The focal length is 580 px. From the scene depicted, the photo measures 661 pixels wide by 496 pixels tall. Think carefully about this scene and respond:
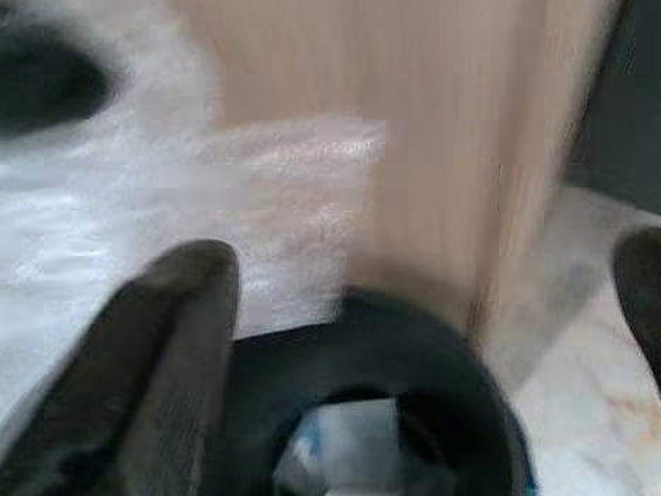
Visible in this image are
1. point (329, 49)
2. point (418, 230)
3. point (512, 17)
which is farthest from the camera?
point (418, 230)

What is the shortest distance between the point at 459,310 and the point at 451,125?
29.6cm

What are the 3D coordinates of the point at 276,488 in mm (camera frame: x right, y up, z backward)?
(-64, -284, -694)

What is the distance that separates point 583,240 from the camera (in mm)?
817

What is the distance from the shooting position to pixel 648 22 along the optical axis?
0.389m

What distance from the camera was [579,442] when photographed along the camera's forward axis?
691mm

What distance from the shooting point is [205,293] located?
80mm

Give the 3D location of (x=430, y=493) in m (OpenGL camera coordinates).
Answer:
(0.114, -0.283, -0.665)

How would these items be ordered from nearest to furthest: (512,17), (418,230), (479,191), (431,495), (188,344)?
(188,344) → (512,17) → (479,191) → (418,230) → (431,495)

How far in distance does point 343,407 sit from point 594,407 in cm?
31.5

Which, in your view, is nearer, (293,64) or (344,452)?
(293,64)

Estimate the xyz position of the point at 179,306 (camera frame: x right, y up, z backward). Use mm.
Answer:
(-19, -7, -74)

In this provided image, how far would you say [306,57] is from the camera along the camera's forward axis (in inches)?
14.35

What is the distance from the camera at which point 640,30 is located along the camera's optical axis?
39.9cm

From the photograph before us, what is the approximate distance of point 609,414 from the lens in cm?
69.8

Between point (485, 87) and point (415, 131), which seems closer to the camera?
point (485, 87)

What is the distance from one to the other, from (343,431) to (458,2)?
0.569 m

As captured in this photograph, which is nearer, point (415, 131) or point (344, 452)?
point (415, 131)

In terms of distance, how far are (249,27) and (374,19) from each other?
10.3 cm

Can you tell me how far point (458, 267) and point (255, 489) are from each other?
0.349 metres

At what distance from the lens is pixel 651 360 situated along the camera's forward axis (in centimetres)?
9.0

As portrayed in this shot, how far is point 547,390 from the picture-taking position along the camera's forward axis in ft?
2.382

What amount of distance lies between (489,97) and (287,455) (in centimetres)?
54.7
